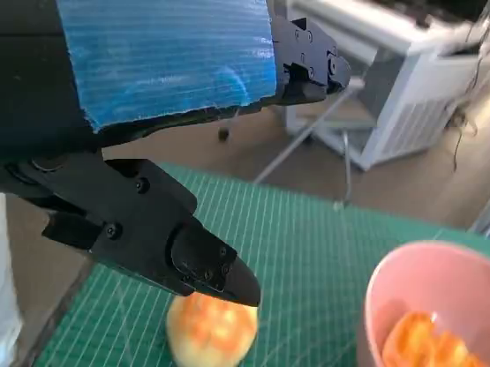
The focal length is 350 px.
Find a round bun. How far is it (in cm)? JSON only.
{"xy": [212, 332], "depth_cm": 25.9}
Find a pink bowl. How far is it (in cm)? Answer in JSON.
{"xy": [458, 297], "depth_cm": 33.0}
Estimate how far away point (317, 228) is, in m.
0.448
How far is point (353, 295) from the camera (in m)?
0.377
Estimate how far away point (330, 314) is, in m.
0.351
